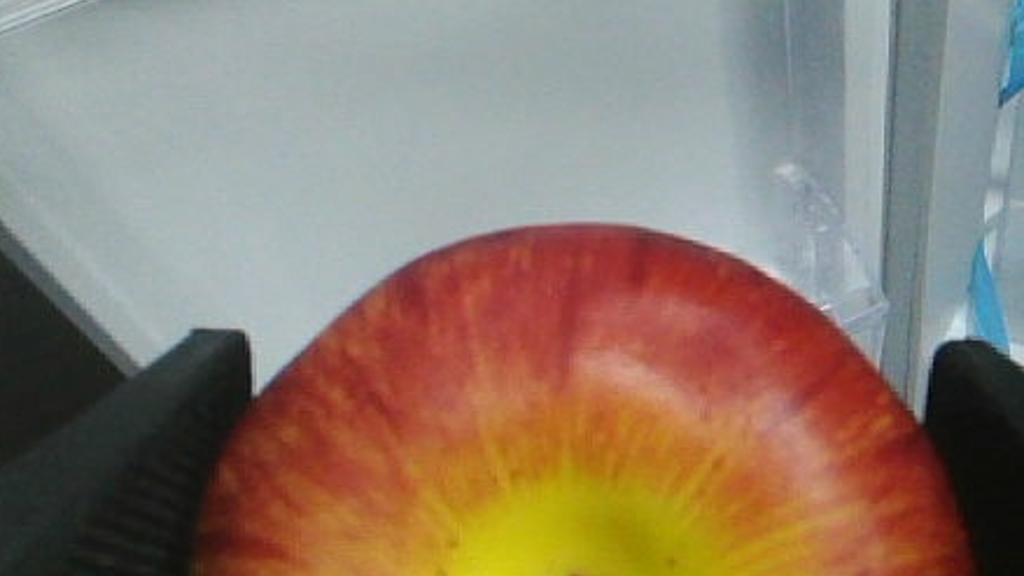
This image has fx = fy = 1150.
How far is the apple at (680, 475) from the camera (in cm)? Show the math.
Physical size ≈ 6.2 cm
Opposite edges: (215, 475), (943, 475)
Apparent size = 943 - 215 = 728 px
Distance = focal length * physical size / apparent size = 1150 * 6.2 / 728 = 9.8 cm
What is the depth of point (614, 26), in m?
0.456
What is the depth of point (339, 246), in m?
0.473
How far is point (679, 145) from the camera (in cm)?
52.1
